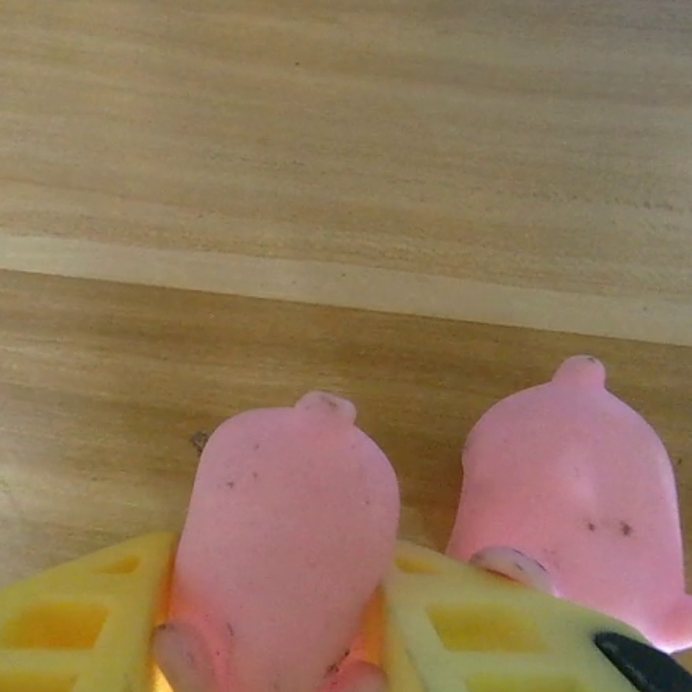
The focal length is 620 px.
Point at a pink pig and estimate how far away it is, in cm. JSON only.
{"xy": [287, 541], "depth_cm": 7.8}
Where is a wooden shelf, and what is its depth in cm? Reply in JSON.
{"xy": [234, 155], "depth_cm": 14.0}
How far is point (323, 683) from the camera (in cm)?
7.3
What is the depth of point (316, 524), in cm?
7.9
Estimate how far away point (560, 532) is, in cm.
8.2
